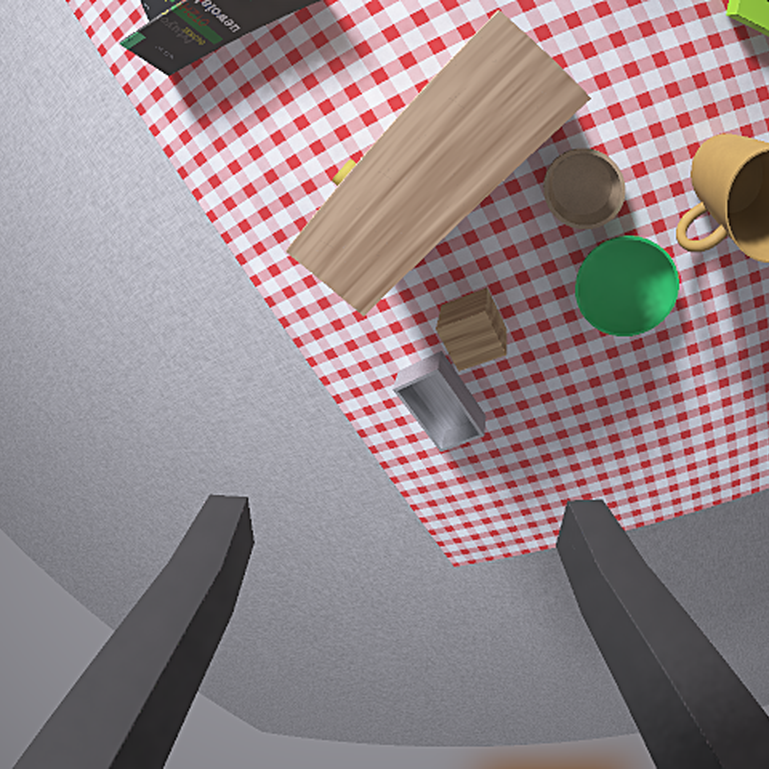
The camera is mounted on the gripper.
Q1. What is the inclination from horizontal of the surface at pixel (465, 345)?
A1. Around 0°

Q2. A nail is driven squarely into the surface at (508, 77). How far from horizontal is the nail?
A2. Around 90°

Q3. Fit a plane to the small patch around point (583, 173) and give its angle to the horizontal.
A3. Around 0°

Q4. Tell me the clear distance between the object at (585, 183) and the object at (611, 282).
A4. Around 1.4 cm

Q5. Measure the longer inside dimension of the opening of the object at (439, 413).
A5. Around 9.4 cm

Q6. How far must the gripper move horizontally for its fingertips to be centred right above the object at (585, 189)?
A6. Around 9.5 cm

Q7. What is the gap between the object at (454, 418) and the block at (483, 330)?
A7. Around 2.4 cm

